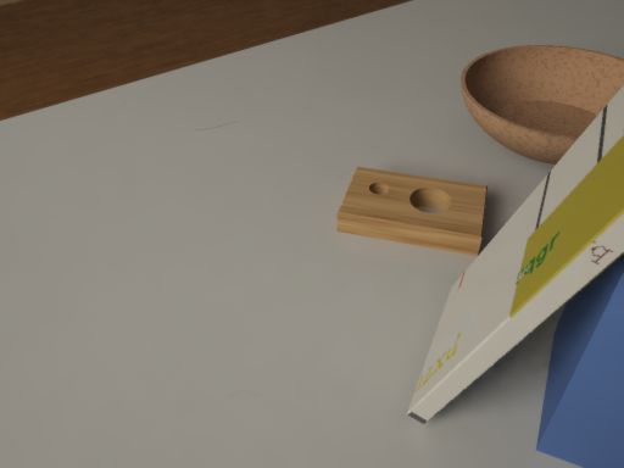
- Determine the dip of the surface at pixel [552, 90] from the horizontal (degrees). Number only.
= 40
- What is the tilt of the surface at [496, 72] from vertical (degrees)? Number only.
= 33
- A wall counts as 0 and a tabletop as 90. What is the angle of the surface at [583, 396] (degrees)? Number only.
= 0
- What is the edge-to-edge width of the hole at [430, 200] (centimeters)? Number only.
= 1.9
